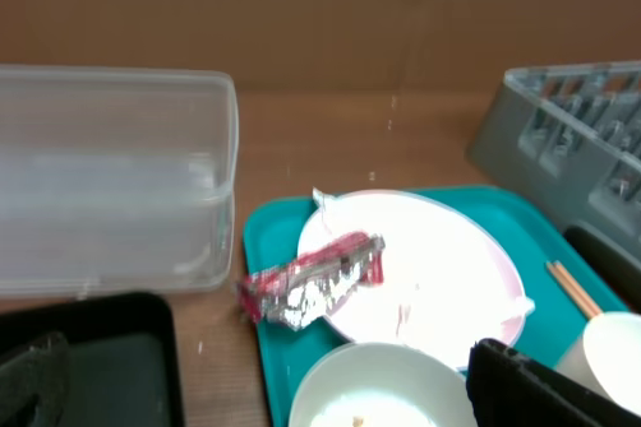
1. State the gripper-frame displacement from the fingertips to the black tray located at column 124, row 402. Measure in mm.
left by 95 mm, down by 159 mm, forward by 114 mm
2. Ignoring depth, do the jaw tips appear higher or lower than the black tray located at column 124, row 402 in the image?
higher
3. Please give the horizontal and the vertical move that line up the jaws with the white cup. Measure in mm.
right by 193 mm, down by 103 mm
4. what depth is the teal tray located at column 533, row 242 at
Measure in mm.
407 mm
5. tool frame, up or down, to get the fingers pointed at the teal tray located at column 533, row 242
down
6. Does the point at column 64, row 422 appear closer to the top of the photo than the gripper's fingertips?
no
